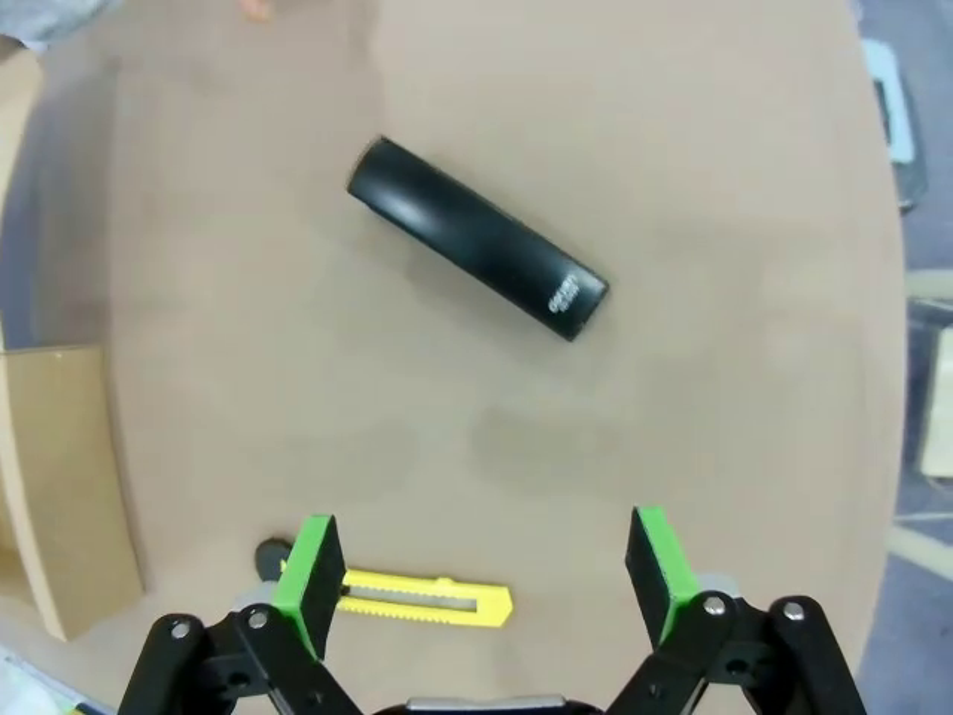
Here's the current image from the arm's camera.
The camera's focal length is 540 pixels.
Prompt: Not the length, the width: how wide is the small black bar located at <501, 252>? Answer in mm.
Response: ~27 millimeters

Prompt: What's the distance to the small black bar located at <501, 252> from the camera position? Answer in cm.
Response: ~20.6 centimeters

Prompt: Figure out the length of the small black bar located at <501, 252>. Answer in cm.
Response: ~11.1 centimeters

